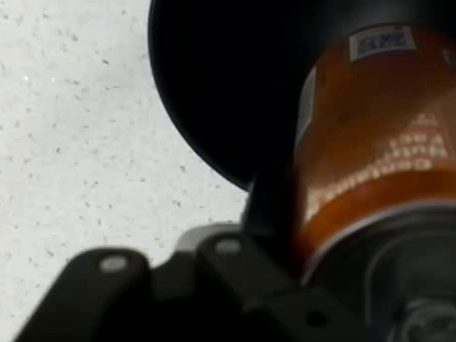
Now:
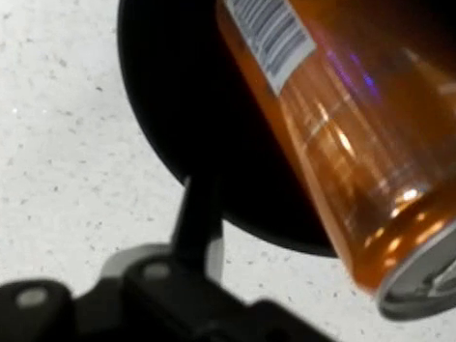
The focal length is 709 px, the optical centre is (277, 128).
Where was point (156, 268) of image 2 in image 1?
on the gripper
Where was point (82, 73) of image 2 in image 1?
[91, 48]
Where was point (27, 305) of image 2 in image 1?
on the gripper
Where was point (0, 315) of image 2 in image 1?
on the gripper
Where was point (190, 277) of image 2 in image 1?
on the gripper
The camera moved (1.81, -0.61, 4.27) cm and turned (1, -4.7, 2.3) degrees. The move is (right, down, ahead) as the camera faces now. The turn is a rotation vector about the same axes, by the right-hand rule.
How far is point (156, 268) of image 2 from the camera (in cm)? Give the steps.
Same point in image 1: it moves with the camera, so can't triangulate
Depth by eye ≈ 11.7 cm
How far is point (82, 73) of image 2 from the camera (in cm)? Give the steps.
Same point in image 1: (91, 48)
Lens distortion: small
Without the rotation = (91, 48) rotated by (-1, 4.7, -2.3) degrees = (150, 68)
Parallax in x = 150 - 82 = 68 px
Pixels from centre = 150 - 277 = -127 px
Depth = (focal length × move right - pixels from centre × move ahead) / parallax = (709 × 1.81 - (-127) × 4.27) / 68 = (1283.29 - (-542.29)) / 68 = 1825.58 / 68 = 26.8 cm
